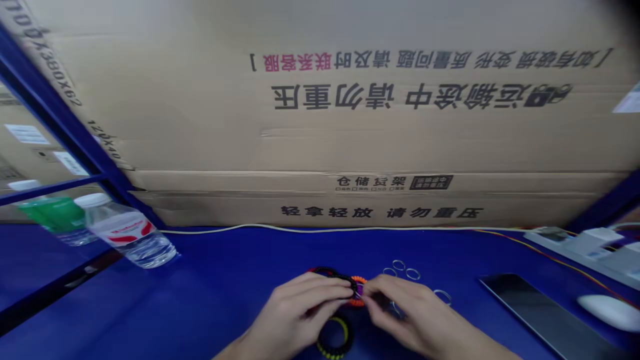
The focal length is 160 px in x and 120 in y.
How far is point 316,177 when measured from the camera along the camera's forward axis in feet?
1.06

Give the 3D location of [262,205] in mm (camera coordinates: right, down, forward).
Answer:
(-142, 82, 395)

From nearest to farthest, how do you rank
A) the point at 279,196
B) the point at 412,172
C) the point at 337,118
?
the point at 337,118 < the point at 412,172 < the point at 279,196

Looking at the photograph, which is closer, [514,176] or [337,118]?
[337,118]

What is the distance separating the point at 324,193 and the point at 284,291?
0.22m

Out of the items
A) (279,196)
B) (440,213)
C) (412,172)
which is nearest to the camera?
(412,172)

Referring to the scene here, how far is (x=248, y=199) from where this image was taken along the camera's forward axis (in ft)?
1.22

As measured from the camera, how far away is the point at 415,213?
403mm

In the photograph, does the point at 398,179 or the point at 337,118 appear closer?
the point at 337,118

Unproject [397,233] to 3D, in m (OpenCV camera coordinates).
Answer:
(0.218, 0.193, 0.440)

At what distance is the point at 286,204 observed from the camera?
15.36 inches

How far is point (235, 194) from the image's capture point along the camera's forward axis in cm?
35.2

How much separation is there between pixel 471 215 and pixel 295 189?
46.1 centimetres

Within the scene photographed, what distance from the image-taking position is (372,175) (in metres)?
0.32

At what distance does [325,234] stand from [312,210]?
0.370ft

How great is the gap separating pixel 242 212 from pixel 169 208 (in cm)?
19.1

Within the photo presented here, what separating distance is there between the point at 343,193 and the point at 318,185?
6.2 centimetres

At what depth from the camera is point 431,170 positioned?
0.32m

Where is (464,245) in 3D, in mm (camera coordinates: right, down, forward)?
(400, 233, 434)

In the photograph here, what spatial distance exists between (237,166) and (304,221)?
9.63 inches

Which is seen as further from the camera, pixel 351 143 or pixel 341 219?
pixel 341 219

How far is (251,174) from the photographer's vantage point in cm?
31.6

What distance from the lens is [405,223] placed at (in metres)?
0.42
